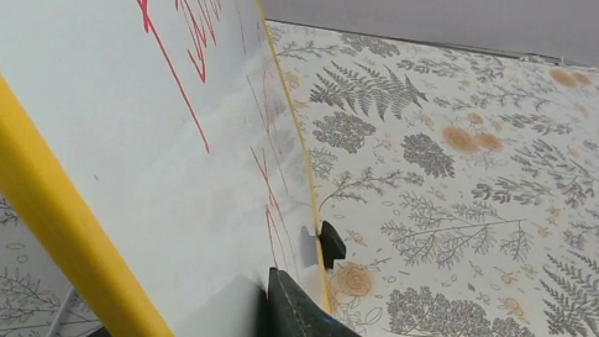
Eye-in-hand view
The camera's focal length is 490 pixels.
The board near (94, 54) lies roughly 87mm from the fingertips.
